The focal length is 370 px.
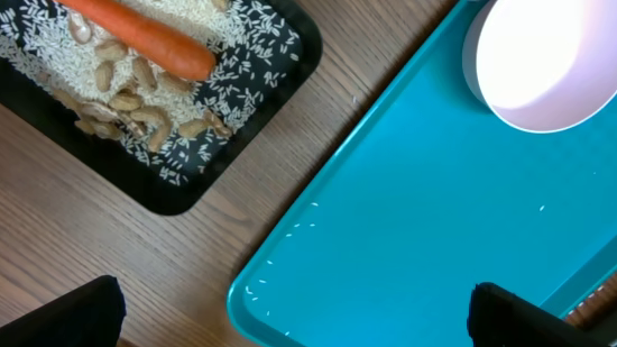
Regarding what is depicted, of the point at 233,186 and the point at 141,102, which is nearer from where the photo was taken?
the point at 141,102

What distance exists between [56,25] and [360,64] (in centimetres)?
23.4

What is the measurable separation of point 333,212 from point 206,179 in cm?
11.7

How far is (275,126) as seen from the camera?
12.13 inches

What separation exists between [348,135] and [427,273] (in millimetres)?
169

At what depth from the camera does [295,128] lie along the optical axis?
311 millimetres

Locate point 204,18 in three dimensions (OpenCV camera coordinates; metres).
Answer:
(-0.078, -0.117, 0.270)

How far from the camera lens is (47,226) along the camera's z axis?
31.8 centimetres

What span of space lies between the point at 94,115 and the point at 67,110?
0.02 metres

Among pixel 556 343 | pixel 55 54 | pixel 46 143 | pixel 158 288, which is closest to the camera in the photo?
pixel 556 343

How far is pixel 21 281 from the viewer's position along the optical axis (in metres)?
0.33

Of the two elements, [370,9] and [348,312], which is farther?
[348,312]

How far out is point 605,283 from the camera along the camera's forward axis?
1.291ft

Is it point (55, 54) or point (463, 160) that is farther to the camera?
point (463, 160)

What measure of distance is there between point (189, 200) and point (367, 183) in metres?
0.15

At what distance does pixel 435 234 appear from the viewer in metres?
0.35

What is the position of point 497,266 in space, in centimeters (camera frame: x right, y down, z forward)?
(19.0, 9.4, 37.2)

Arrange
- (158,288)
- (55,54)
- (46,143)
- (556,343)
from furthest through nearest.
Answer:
(158,288), (46,143), (55,54), (556,343)

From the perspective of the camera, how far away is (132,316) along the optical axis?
1.168ft

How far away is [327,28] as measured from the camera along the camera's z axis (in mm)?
287

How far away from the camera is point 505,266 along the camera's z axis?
0.37 metres

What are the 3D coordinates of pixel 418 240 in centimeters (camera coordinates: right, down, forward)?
(10.6, 6.4, 35.4)

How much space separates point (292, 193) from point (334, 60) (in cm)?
12.1
